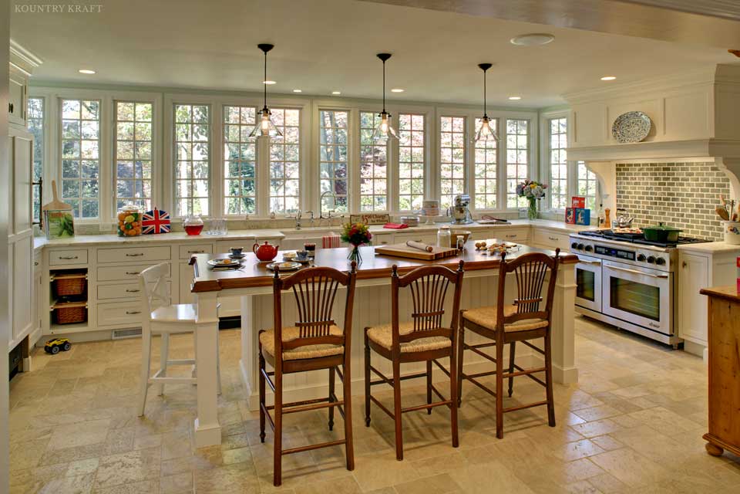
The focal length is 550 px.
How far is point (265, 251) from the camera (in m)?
3.729
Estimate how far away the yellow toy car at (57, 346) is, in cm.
495.3
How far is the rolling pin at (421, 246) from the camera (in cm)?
400.4
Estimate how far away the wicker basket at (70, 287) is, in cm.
524.2
